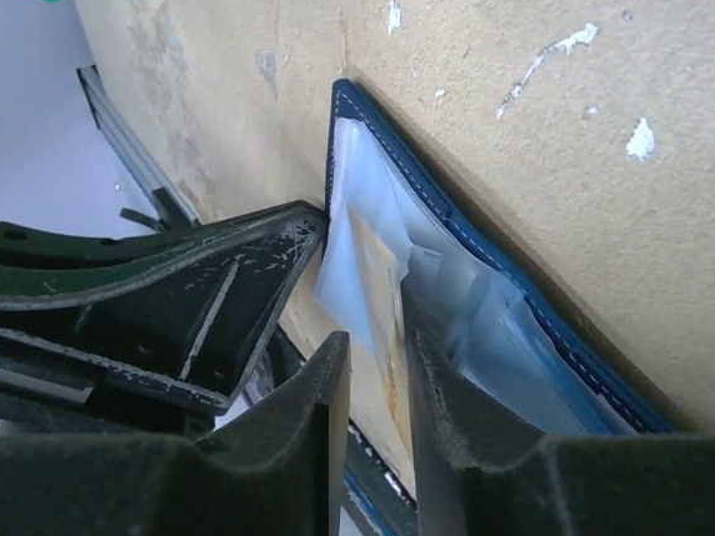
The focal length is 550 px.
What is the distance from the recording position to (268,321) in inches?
8.49

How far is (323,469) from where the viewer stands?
97 mm

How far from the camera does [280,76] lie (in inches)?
7.98

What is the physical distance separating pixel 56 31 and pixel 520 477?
2.011 feet

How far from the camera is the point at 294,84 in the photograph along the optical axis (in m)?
0.196

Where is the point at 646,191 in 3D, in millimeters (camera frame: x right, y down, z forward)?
(53, -14, 97)

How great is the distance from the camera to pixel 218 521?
0.049 m

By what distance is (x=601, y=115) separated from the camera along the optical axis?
9.8 cm

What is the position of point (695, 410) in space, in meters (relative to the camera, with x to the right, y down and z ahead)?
(0.070, 0.029, 0.107)

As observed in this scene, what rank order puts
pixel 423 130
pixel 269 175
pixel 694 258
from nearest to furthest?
pixel 694 258
pixel 423 130
pixel 269 175

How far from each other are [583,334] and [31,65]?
580mm

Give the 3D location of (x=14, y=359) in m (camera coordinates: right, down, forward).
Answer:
(-0.109, 0.029, 0.176)

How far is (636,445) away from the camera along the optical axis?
33 mm

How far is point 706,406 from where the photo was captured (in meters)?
0.104

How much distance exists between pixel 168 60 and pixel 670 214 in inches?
11.39

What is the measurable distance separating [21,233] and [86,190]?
1.577ft

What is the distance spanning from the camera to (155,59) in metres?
0.331

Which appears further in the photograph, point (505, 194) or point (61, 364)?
point (61, 364)

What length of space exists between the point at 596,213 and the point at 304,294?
7.47 inches

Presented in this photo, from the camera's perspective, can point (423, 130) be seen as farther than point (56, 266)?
No

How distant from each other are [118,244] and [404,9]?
141mm

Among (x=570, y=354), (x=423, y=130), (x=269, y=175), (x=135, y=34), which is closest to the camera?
(x=570, y=354)
